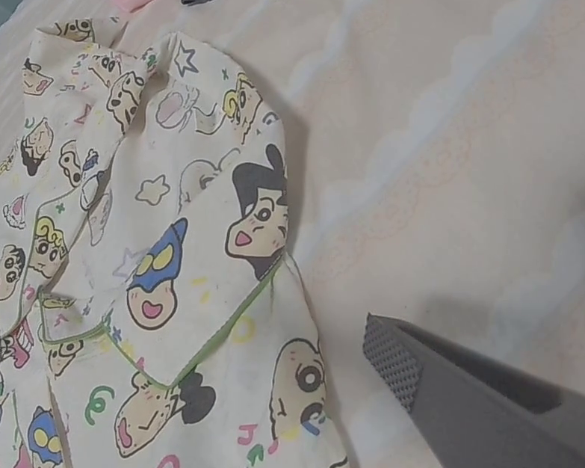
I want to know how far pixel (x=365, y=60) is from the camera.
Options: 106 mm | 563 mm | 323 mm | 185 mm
185 mm
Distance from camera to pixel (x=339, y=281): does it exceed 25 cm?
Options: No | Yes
No
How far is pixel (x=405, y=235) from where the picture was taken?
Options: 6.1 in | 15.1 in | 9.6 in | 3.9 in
6.1 in
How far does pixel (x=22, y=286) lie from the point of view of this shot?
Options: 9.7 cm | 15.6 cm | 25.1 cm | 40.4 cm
25.1 cm
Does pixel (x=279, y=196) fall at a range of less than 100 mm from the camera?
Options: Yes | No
No
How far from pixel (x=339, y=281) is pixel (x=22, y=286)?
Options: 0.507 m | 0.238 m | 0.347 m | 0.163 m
0.238 m
